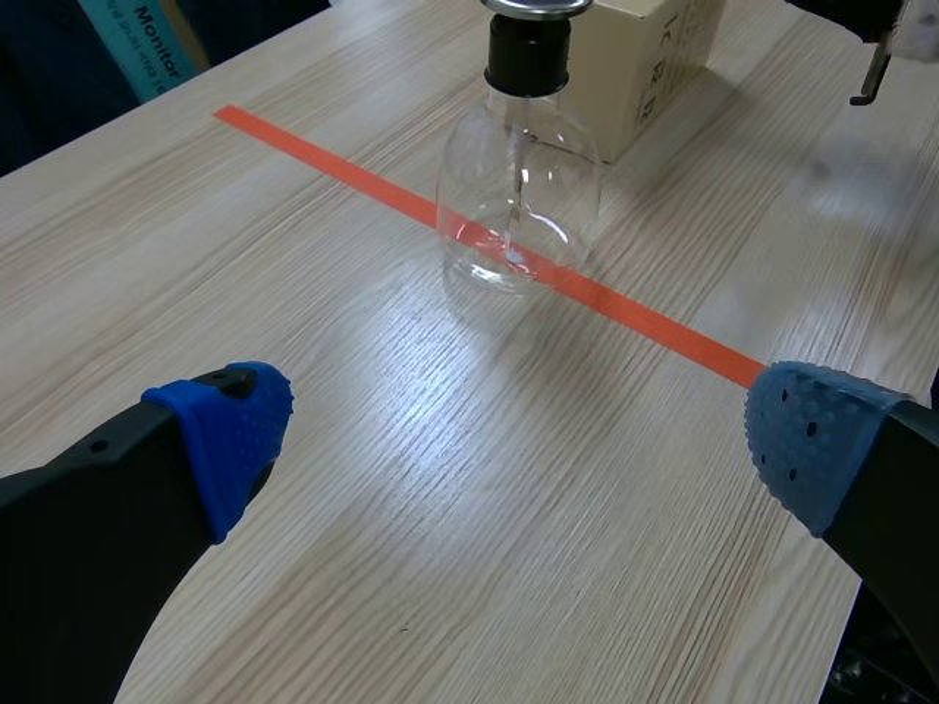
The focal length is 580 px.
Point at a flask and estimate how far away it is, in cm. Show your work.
Location: (520, 169)
Opposite edges: (445, 147), (594, 147)
Size in the image = 594 − 445 = 149 px
True size ≈ 7.9 cm
Distance from the camera = focal length × true size / size in the image = 580 × 7.9 / 149 = 30.8 cm
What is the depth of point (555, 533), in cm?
26.4
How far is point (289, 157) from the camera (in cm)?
42.8
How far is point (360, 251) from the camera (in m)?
0.37
